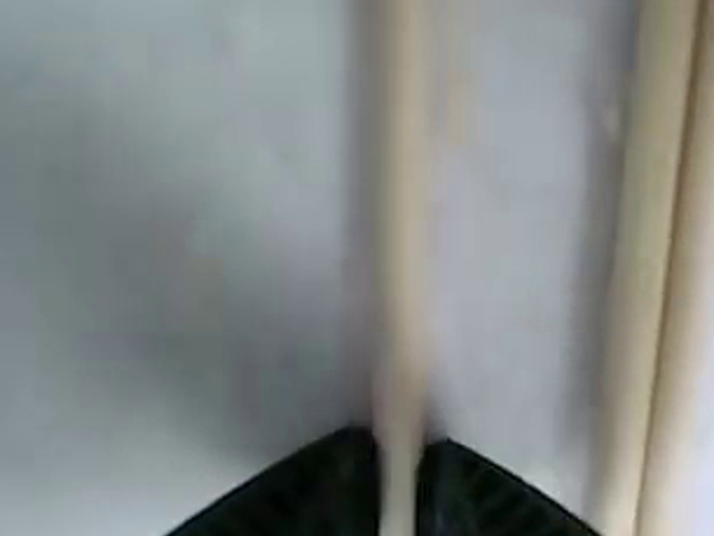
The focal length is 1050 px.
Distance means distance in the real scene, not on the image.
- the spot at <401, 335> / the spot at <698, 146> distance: 0.048 meters
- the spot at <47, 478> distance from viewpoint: 0.152 meters
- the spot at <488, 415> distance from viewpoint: 0.150 meters
